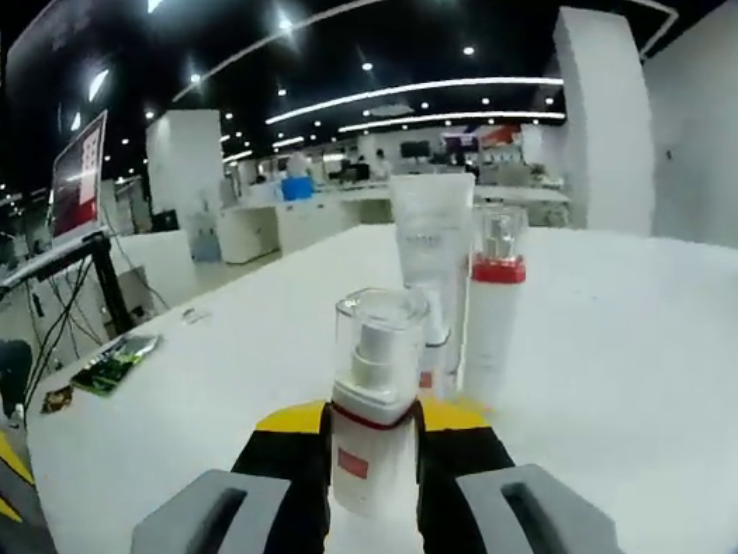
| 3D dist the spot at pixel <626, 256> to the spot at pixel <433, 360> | 68.7 cm |
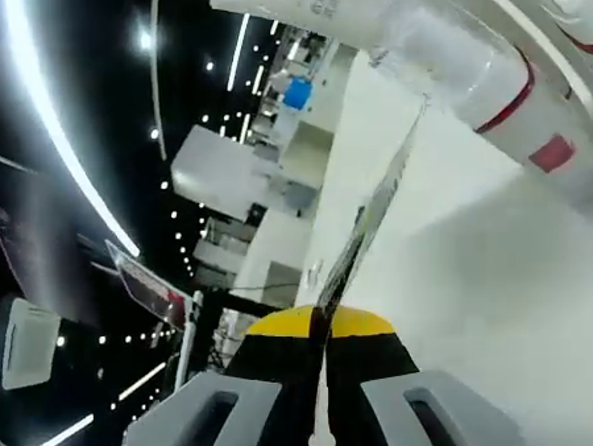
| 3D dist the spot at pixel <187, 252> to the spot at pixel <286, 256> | 441.2 cm |
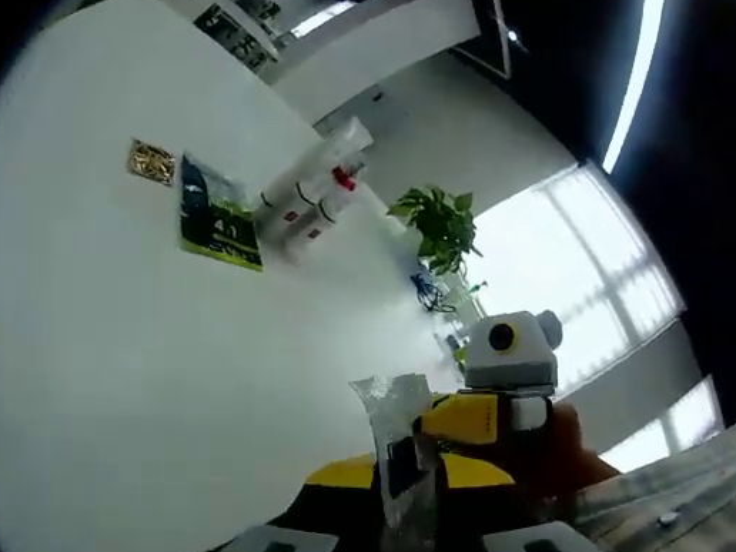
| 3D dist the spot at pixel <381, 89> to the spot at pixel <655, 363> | 414.9 cm |
